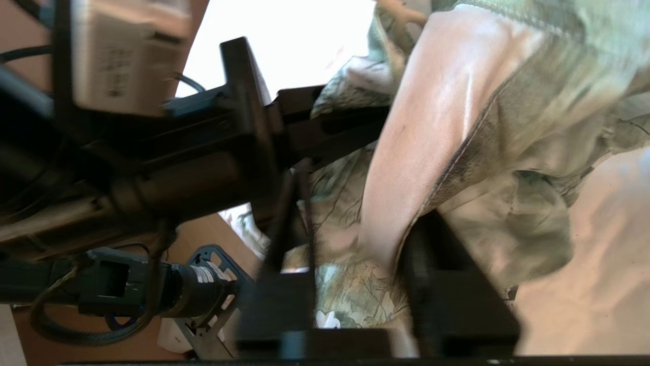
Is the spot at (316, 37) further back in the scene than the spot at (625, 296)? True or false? True
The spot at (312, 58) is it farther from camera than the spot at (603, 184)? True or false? True
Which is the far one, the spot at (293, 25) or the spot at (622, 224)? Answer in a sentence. The spot at (293, 25) is more distant.
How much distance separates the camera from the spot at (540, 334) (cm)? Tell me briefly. Depth: 34.7 centimeters.
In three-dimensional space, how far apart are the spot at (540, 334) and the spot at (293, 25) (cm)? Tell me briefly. About 57.3 centimeters apart.
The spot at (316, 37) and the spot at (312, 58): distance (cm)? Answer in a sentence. I'd say 3.6 centimeters.
